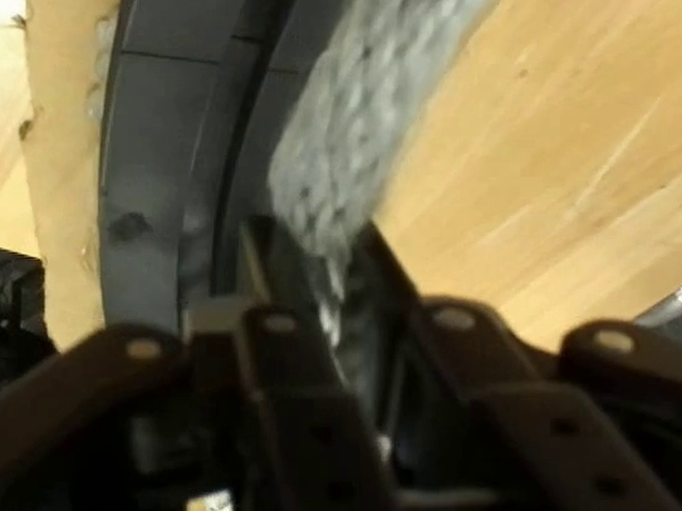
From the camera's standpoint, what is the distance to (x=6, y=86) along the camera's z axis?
0.32 m

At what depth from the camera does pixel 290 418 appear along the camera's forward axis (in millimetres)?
99

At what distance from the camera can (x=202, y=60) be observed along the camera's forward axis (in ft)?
0.74

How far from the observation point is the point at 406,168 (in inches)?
15.44

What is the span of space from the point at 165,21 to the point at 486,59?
16.8cm

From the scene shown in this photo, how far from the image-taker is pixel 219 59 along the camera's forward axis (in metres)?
0.23

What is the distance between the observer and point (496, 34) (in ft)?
1.13

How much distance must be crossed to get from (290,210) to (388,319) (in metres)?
0.03

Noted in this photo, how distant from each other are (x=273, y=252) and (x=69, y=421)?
0.06 metres

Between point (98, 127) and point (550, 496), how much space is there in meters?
0.20

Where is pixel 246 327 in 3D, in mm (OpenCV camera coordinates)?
(-13, 10, 125)

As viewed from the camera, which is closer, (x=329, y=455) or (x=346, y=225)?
(x=329, y=455)

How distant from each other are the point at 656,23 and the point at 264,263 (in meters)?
0.25

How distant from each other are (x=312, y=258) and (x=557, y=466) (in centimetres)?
6.8

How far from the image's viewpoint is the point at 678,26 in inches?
14.12

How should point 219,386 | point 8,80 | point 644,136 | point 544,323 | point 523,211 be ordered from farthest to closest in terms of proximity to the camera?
point 544,323 → point 523,211 → point 644,136 → point 8,80 → point 219,386

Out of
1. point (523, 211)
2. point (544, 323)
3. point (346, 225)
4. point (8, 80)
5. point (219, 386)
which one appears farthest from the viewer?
point (544, 323)

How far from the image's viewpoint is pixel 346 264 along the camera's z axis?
0.16 m

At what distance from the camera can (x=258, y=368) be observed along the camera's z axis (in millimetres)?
114

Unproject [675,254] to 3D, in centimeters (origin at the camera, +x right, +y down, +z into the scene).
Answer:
(15.5, -0.1, 47.9)

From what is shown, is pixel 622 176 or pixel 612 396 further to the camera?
pixel 622 176

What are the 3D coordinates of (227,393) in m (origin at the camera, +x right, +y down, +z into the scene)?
(-0.014, 0.017, 0.112)

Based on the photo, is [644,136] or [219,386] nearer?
[219,386]
